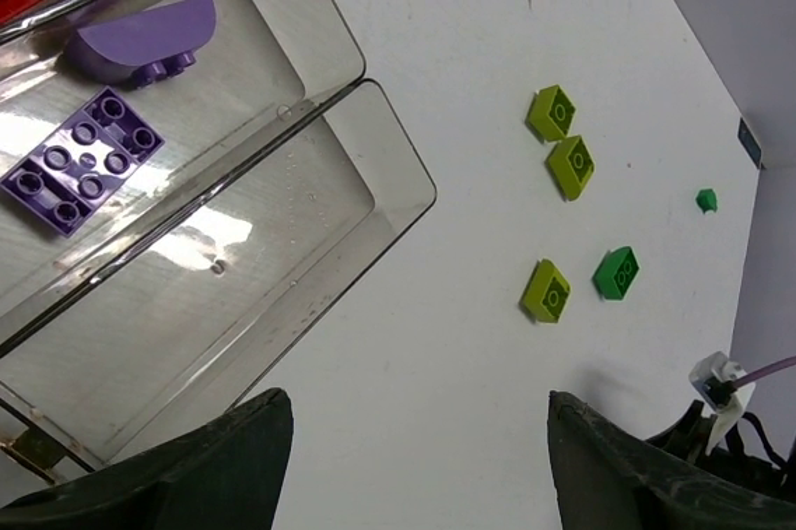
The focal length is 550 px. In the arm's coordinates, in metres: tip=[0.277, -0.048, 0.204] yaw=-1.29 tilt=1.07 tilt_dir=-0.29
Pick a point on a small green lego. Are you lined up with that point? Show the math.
Small green lego: pixel (546, 297)
Where the gripper would land if it went straight down: (169, 358)
Offset right in the image ≈ 0.300 m
Offset up in the image ≈ 0.037 m
Image right, in the arm's axes = (cos(yaw), sin(yaw)) = (cos(-1.29), sin(-1.29)) = (0.277, -0.961)
Image up, in the arm's axes = (-sin(yaw), cos(yaw)) = (0.961, 0.277)
Move = offset right × image right + offset up × image up = 0.300 × (0.277, -0.961) + 0.037 × (0.961, 0.277) = (0.119, -0.278) m
New position = tip + move = (0.277, -0.048) + (0.119, -0.278) = (0.396, -0.326) m
Length of the move = √(0.119² + (-0.278)²) = 0.302 m
Lined up (within 0.02 m)? 0.302 ≥ 0.02, so no
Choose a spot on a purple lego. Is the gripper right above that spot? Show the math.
Purple lego: pixel (79, 167)
Where the gripper would land if it went straight down: (169, 358)
Offset right in the image ≈ -0.043 m
Offset up in the image ≈ 0.087 m
Image right, in the arm's axes = (cos(yaw), sin(yaw)) = (cos(-1.29), sin(-1.29)) = (0.277, -0.961)
Image up, in the arm's axes = (-sin(yaw), cos(yaw)) = (0.961, 0.277)
Move = offset right × image right + offset up × image up = -0.043 × (0.277, -0.961) + 0.087 × (0.961, 0.277) = (0.072, 0.065) m
New position = tip + move = (0.277, -0.048) + (0.072, 0.065) = (0.349, 0.017) m
Length of the move = √(0.072² + 0.065²) = 0.097 m
Lined up (within 0.02 m)? 0.097 ≥ 0.02, so no
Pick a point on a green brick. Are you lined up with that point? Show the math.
Green brick: pixel (570, 161)
Where the gripper would land if it went straight down: (169, 358)
Offset right in the image ≈ 0.327 m
Offset up in the image ≈ 0.157 m
Image right, in the arm's axes = (cos(yaw), sin(yaw)) = (cos(-1.29), sin(-1.29)) = (0.277, -0.961)
Image up, in the arm's axes = (-sin(yaw), cos(yaw)) = (0.961, 0.277)
Move = offset right × image right + offset up × image up = 0.327 × (0.277, -0.961) + 0.157 × (0.961, 0.277) = (0.241, -0.271) m
New position = tip + move = (0.277, -0.048) + (0.241, -0.271) = (0.518, -0.319) m
Length of the move = √(0.241² + (-0.271)²) = 0.363 m
Lined up (within 0.02 m)? 0.363 ≥ 0.02, so no
